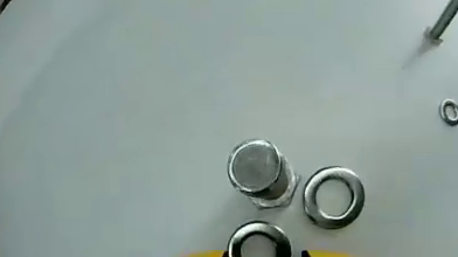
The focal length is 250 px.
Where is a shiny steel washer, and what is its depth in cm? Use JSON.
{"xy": [324, 220], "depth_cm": 12.8}
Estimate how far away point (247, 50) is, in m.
0.161
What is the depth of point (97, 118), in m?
0.164
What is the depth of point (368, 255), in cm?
12.1
